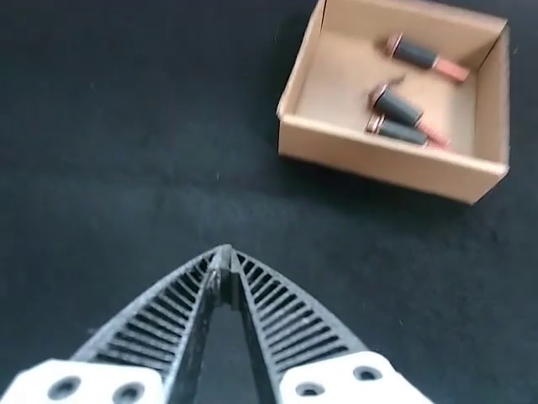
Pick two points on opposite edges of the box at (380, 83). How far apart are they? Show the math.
Real span ≈ 16.0 cm
Edge pixels: (295, 61), (509, 117)
Span in the image = √((509 - 295)² + (117 - 61)²) = 221 px
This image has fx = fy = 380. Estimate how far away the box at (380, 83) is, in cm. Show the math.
Distance from the camera = focal length · real span / span in the image = 380 · 16.0 / 221 = 27.5 cm
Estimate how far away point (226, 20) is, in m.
0.37
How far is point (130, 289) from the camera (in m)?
0.23
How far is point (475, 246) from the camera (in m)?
0.26
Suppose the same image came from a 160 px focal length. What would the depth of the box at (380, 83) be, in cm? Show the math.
Distance from the camera = focal length · real span / span in the image = 160 · 16.0 / 221 = 11.6 cm
